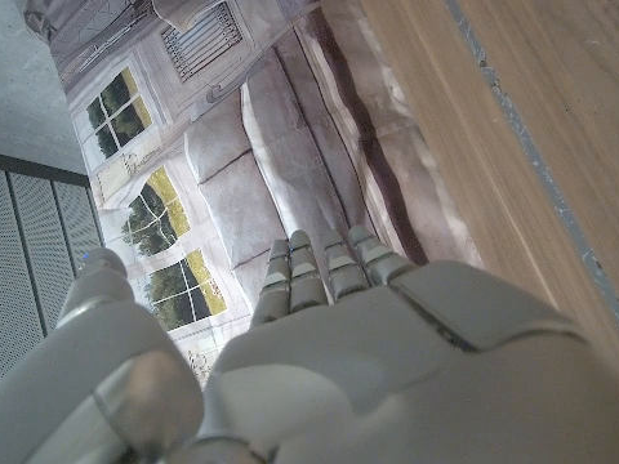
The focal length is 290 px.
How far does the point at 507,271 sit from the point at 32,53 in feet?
4.918

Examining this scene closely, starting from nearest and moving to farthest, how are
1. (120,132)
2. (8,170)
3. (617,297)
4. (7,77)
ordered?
(617,297) < (120,132) < (7,77) < (8,170)

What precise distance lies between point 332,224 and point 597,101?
1.265ft

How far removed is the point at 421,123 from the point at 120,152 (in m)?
0.751

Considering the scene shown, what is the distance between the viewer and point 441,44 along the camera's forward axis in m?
0.374

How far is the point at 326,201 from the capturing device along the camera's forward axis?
22.20 inches

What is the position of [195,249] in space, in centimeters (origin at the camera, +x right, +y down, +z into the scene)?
(-26.3, 3.7, 63.4)

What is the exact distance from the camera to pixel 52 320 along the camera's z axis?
3.778 feet

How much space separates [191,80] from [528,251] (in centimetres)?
75.5

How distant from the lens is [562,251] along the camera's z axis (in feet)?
1.023

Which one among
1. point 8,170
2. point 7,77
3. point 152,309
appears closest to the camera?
point 152,309

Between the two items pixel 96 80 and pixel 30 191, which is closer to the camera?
pixel 96 80

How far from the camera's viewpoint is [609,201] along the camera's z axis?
0.236 metres

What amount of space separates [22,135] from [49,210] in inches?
13.15

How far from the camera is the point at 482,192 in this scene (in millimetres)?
427

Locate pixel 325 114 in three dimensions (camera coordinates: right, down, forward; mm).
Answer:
(28, -212, 577)

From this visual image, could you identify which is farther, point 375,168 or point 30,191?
point 30,191

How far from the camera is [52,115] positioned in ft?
3.913

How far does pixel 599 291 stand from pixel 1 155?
199.9cm

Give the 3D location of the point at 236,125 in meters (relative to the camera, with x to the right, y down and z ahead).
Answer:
(-0.154, -0.202, 0.589)

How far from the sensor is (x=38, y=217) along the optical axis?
4.145 ft

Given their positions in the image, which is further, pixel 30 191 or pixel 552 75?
pixel 30 191

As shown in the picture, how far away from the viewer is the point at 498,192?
0.384 meters
